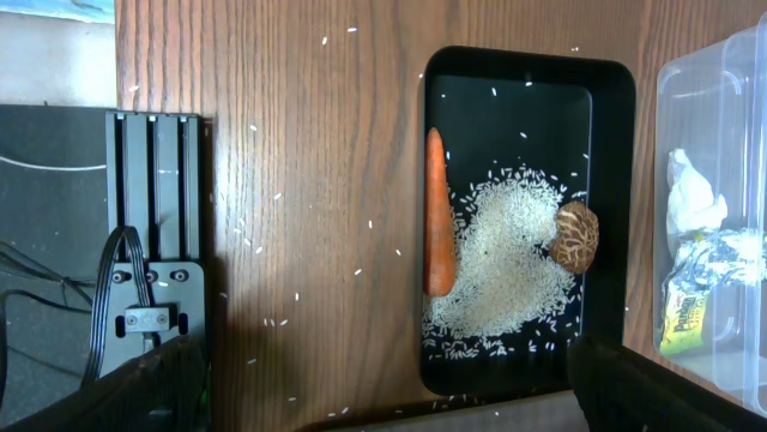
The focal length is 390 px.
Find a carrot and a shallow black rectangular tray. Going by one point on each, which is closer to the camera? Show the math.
Carrot: pixel (440, 250), depth: about 30.9 cm
Shallow black rectangular tray: pixel (571, 109), depth: about 35.1 cm
Compare the depths: 30.9 < 35.1
Answer: carrot
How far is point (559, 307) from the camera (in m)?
0.365
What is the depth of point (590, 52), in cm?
35.4
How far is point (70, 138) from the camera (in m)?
0.290
